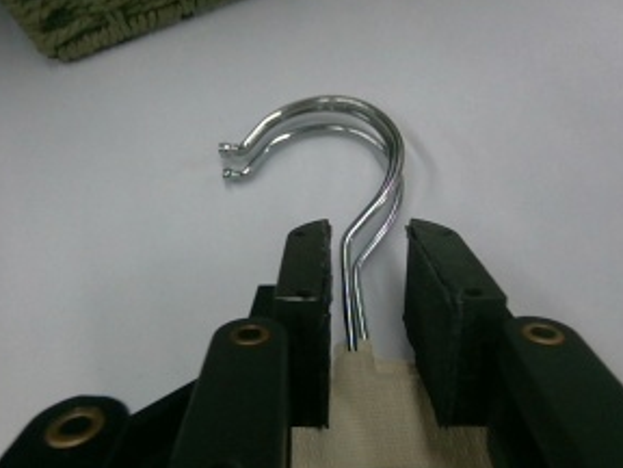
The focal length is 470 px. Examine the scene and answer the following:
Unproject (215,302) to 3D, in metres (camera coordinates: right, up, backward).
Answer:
(-0.025, -0.018, -0.126)

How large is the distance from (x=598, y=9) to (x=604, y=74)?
0.03m

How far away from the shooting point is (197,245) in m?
0.14

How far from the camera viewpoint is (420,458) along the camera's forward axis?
7.6cm

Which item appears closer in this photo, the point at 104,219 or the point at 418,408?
the point at 418,408

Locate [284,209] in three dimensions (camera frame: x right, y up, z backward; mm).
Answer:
(-8, 7, -136)

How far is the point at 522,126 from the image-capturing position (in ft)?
0.45

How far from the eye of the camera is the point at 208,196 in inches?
5.60

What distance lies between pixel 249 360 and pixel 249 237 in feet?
0.24

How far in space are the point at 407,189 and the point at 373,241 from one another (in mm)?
19

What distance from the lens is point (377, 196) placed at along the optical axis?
5.22 inches

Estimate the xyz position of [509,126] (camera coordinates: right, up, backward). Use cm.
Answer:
(5.9, 3.2, -13.7)

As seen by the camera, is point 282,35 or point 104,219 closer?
point 104,219

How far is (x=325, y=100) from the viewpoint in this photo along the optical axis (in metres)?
0.15

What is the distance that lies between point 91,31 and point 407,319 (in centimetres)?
15.2

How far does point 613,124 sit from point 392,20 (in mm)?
80

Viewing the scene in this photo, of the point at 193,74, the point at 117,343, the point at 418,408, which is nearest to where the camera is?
the point at 418,408

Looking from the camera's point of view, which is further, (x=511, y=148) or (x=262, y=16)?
(x=262, y=16)

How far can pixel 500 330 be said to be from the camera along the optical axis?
6.8cm

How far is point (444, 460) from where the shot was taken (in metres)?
0.08

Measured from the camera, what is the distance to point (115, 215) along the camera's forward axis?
0.14 meters

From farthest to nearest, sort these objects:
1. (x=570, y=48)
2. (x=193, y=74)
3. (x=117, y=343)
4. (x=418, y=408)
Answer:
1. (x=193, y=74)
2. (x=570, y=48)
3. (x=117, y=343)
4. (x=418, y=408)

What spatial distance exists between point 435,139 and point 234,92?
70 mm
